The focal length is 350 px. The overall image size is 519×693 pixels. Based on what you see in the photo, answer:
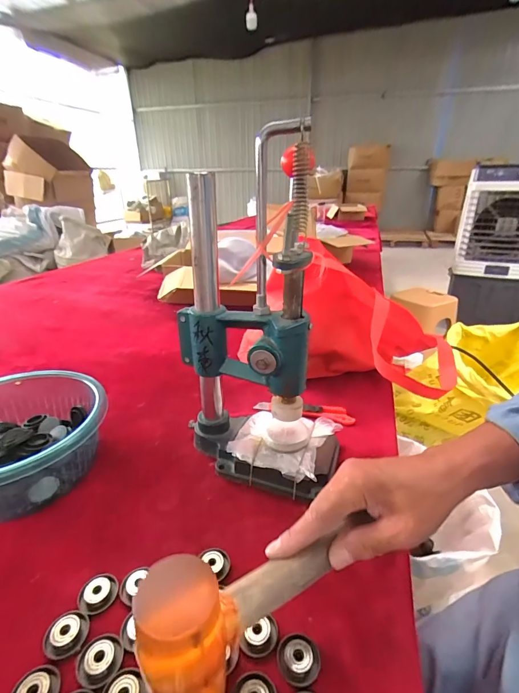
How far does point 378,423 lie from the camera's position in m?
0.550

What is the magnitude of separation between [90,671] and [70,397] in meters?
0.341

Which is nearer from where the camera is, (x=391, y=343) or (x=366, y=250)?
(x=391, y=343)

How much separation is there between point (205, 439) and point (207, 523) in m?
0.113

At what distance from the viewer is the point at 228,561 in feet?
1.135

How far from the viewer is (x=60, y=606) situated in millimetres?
314

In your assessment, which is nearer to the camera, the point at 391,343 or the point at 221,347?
the point at 221,347

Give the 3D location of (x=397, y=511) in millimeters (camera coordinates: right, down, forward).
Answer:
(106, 127, 270)

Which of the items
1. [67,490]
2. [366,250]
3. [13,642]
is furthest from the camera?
[366,250]

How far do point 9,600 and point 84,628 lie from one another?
79 mm

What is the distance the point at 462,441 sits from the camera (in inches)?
12.78

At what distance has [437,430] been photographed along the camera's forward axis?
1154mm

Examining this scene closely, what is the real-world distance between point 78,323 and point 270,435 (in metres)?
0.713

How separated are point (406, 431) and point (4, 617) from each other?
1183mm

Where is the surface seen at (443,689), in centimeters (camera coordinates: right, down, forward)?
(18.2, 33.9, 34.7)

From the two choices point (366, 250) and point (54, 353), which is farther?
point (366, 250)

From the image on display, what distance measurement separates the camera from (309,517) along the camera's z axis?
279 millimetres

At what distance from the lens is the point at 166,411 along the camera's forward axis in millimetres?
570

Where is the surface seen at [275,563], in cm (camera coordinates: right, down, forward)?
(1.2, 16.7, 27.1)

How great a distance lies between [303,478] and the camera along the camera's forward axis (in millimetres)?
411

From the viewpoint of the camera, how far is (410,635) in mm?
301

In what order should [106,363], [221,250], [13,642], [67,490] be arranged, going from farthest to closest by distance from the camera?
[221,250]
[106,363]
[67,490]
[13,642]

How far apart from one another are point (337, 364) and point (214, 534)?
0.401m
